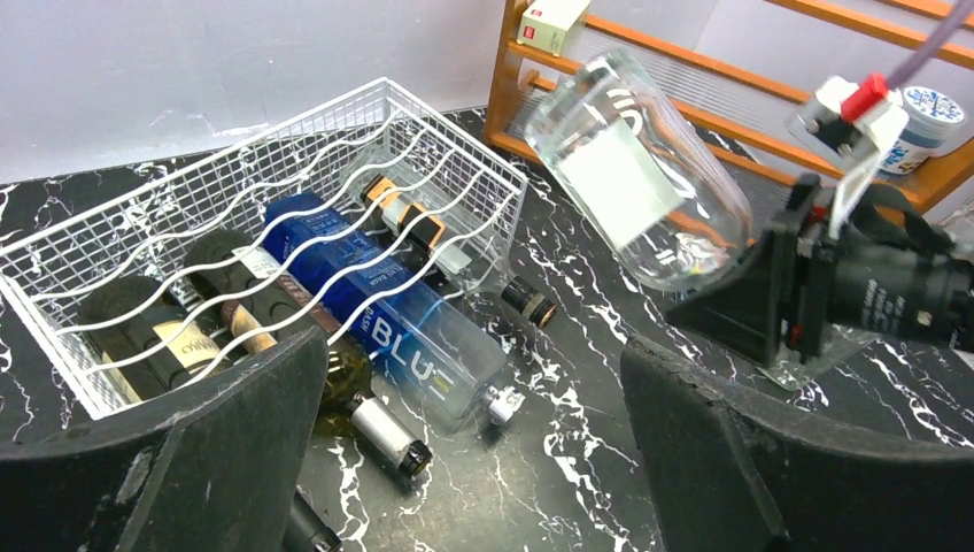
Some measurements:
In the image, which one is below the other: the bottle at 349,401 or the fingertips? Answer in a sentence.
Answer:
The bottle at 349,401 appears below the fingertips in the image.
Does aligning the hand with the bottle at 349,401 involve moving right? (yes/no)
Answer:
No.
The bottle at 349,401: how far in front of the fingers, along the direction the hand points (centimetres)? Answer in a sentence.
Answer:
Along the gripper's pointing direction, the bottle at 349,401 lies ahead of the fingertips by 10.5 cm.
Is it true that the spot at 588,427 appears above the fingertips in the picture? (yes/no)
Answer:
No.
